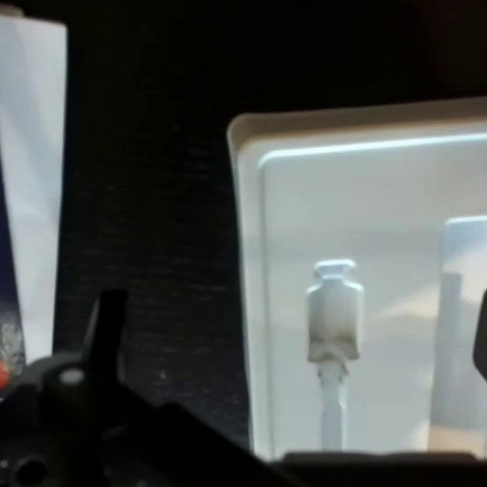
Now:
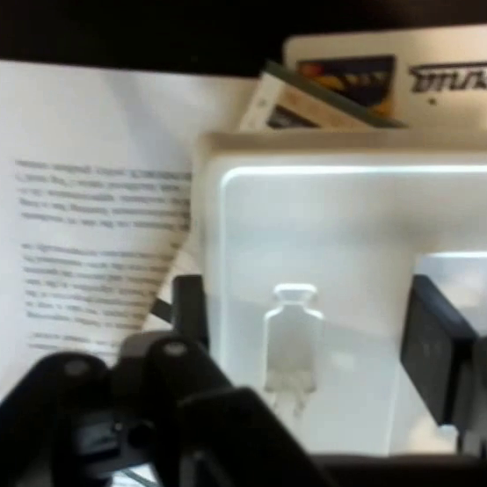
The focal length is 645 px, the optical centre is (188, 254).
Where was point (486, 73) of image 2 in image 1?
out of view
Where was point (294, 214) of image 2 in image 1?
out of view
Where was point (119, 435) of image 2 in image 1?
on the gripper
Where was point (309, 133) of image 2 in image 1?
out of view
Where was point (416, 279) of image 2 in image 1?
moved
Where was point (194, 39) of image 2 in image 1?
out of view
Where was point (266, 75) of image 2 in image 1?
out of view
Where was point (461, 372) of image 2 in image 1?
on the gripper
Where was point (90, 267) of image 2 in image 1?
out of view
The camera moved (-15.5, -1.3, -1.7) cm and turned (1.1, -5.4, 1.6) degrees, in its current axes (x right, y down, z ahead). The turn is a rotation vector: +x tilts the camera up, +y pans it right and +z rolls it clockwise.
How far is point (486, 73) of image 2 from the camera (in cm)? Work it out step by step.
Match in image 1: out of view, so can't triangulate
Depth ≈ 17.5 cm
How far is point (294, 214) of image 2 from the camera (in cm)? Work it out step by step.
Match in image 1: out of view, so can't triangulate
Depth ≈ 14.9 cm
